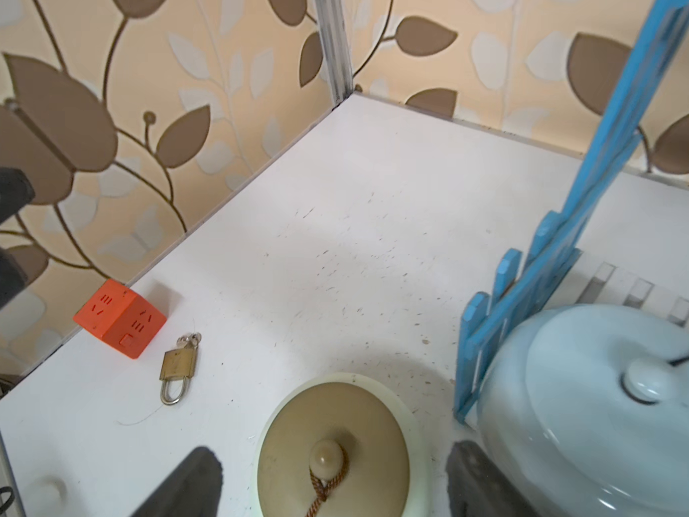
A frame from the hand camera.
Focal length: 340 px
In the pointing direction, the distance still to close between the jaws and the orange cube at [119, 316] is 25.2 cm.
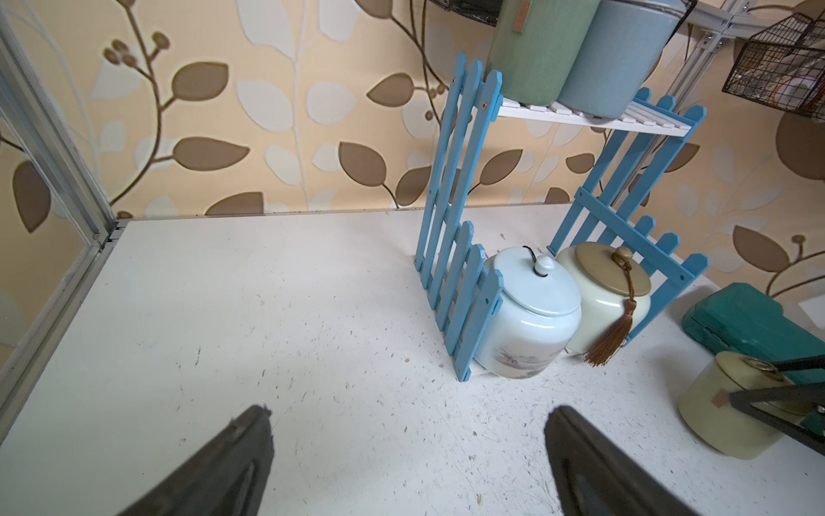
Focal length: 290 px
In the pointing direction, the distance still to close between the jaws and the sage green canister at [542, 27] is 22.7 cm.
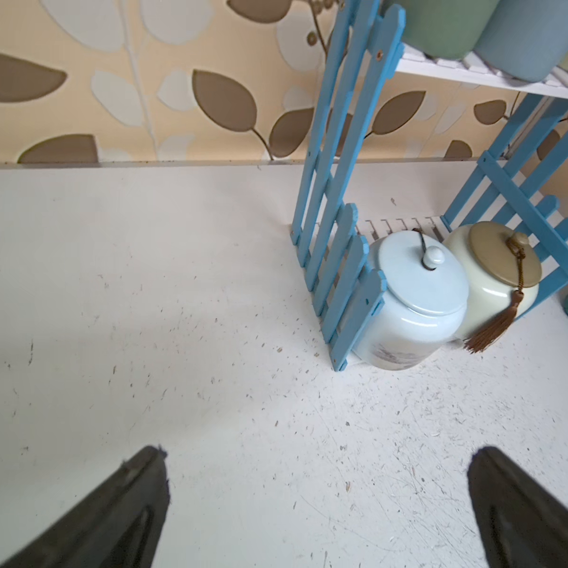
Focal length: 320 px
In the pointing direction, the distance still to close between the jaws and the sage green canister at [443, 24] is 20.4 cm.
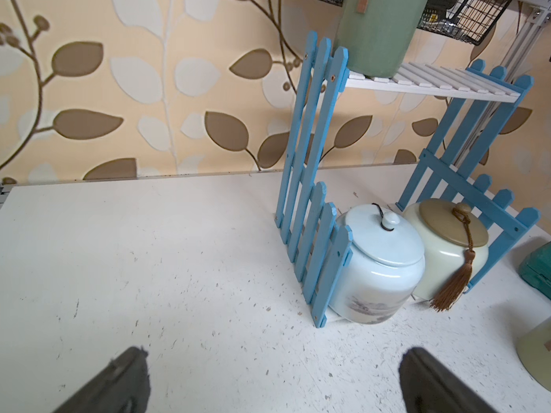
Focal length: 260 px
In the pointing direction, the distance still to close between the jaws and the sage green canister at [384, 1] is 23.2 cm.
